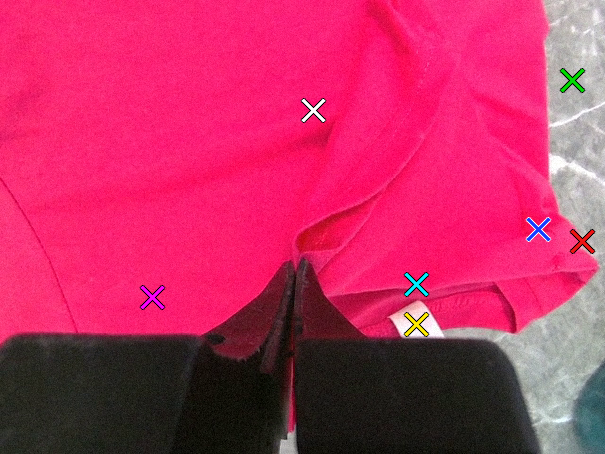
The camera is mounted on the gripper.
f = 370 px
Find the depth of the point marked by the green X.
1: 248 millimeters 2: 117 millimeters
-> 1
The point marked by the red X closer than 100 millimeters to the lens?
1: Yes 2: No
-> 2
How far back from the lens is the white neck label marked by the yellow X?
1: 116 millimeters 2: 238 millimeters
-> 2
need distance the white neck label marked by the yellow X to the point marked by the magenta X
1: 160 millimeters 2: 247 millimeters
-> 1
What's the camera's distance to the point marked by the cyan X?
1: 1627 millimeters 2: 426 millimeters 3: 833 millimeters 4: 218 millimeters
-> 4
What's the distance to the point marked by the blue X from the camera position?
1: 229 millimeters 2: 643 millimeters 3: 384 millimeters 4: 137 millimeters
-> 1
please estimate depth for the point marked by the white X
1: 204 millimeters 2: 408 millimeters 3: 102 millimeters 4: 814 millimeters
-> 1
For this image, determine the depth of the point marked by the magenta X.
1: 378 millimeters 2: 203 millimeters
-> 2
